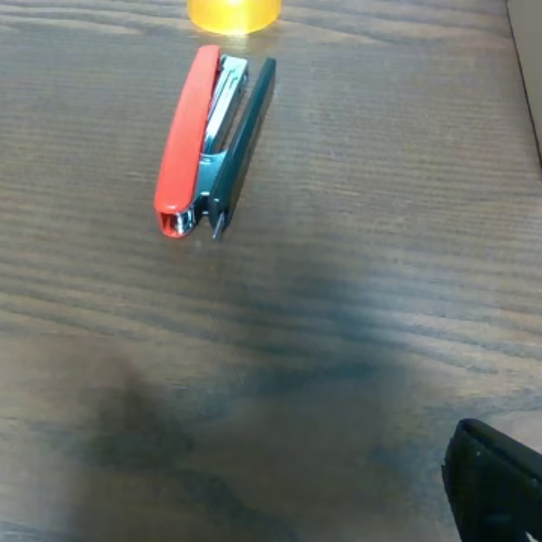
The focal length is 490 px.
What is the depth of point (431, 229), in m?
0.206
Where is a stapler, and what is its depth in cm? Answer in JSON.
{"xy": [202, 167], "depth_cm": 20.4}
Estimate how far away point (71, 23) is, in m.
0.282
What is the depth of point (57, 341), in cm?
19.1
